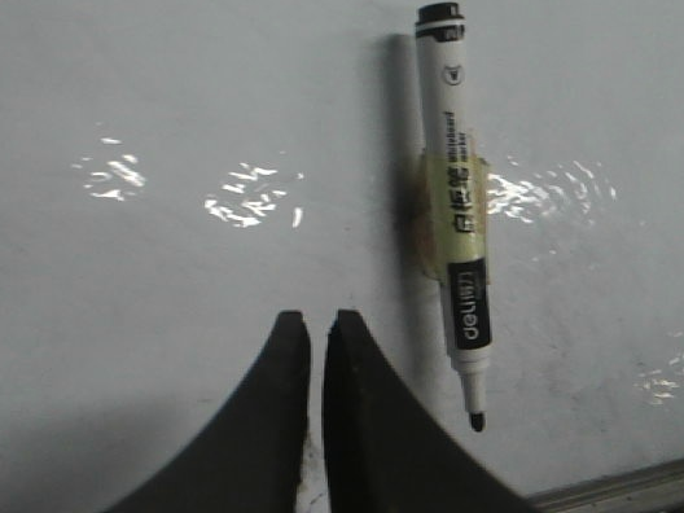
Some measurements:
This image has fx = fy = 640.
Counting only the direction the gripper points, the marker at [457, 216] is ahead of the jaw tips by 81 mm.
The side offset from the fingertips to the marker at [457, 216] works out to 43 mm to the right.
